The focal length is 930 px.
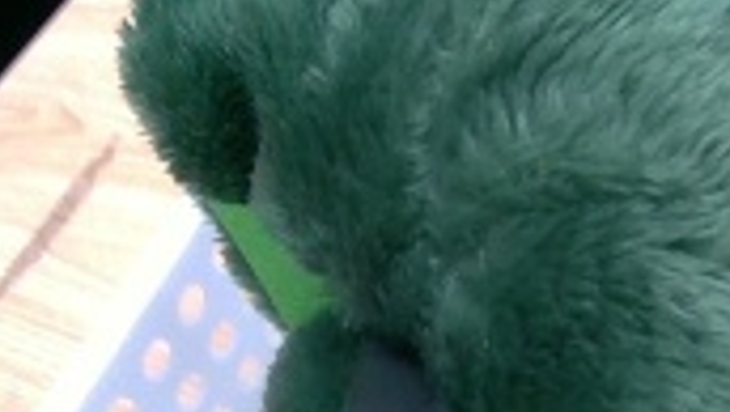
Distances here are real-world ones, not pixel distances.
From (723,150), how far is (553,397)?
0.03 m

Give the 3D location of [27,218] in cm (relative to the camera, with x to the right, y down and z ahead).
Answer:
(-12.1, 0.6, 35.6)

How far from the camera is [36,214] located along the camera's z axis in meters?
0.35

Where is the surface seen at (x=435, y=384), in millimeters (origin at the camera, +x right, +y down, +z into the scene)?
(6, 16, 83)

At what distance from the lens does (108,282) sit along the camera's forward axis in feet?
1.06

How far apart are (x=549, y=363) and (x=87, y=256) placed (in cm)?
28.5

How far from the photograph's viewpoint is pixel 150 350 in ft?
0.67

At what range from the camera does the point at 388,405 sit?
0.08m

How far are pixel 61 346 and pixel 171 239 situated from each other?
12.1 centimetres

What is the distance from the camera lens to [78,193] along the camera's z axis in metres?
0.36

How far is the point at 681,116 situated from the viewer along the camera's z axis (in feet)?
0.24

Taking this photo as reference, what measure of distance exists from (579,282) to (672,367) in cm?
1.0

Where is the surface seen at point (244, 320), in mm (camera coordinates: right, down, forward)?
(-29, 29, 231)

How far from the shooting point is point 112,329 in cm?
19.9

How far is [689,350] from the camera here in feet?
0.22

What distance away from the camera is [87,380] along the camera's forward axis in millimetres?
193

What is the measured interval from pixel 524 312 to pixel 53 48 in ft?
1.25
